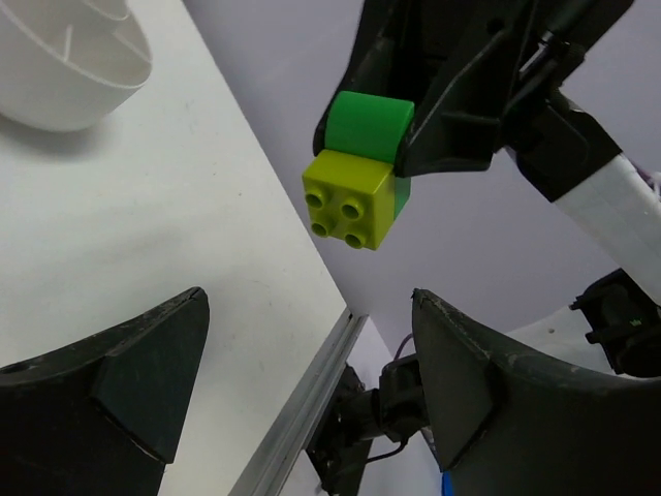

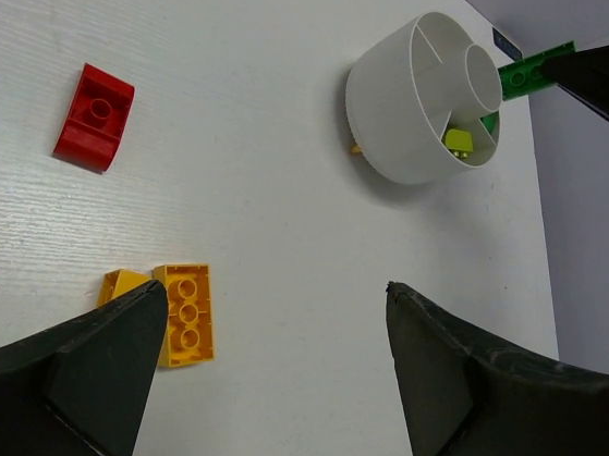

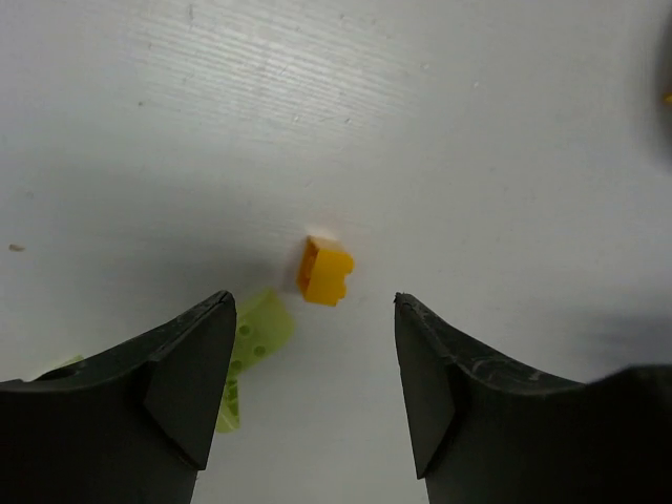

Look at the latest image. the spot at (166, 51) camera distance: 20.8 cm
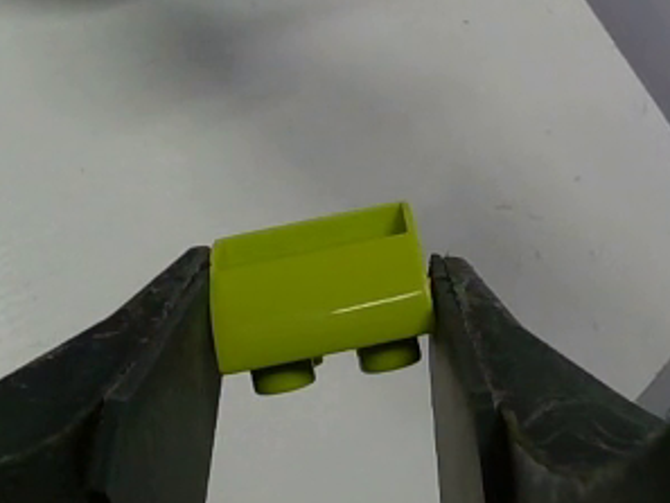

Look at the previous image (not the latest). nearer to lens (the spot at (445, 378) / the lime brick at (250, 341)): the spot at (445, 378)
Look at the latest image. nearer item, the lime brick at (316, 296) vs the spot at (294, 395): the lime brick at (316, 296)
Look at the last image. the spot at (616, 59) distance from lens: 68.8 cm
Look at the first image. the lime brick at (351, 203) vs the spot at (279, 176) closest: the lime brick at (351, 203)
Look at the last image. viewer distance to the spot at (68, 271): 37.6 cm
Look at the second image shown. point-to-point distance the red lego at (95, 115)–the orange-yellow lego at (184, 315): 13.5 cm
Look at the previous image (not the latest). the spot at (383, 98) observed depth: 24.0 cm
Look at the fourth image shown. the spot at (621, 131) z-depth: 65.1 cm
